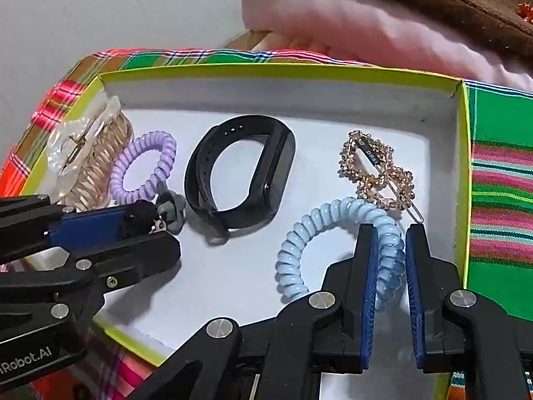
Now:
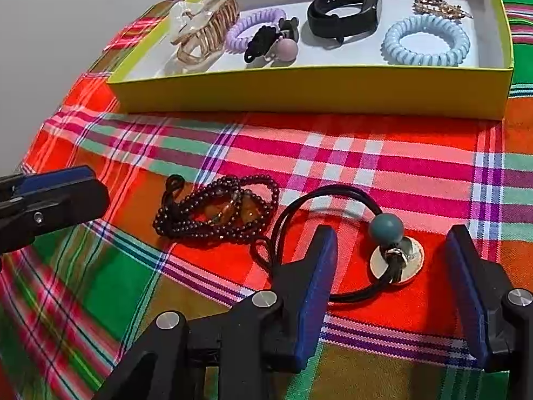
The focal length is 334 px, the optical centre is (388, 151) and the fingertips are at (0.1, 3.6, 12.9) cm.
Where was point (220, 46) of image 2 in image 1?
[105, 192]
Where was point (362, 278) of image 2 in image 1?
out of view
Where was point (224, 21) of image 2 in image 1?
[112, 149]
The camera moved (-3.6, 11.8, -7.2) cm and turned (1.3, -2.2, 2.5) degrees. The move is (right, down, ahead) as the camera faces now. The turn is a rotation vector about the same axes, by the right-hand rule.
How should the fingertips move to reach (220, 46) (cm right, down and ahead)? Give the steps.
Same point in image 1: (105, 192)
Lens distortion: too large to triangulate
Estimated depth ≈ 22.5 cm
Right of the camera ≈ -13.0 cm
Down from the camera ≈ -8.2 cm
Offset = (right, down, depth) - fingertips = (-13.0, -8.2, 22.5) - (0.1, 3.6, 12.9) = (-13.1, -11.8, 9.6) cm
Between the fingers? no
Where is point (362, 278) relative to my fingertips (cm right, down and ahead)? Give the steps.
Same point in image 1: out of view, so can't triangulate
Estimated depth ≈ 11.9 cm
Right of the camera ≈ -1.0 cm
Down from the camera ≈ 4.8 cm
Offset = (right, down, depth) - fingertips = (-1.0, 4.8, 11.9) - (0.1, 3.6, 12.9) = (-1.1, 1.2, -1.0) cm
Between the fingers? yes
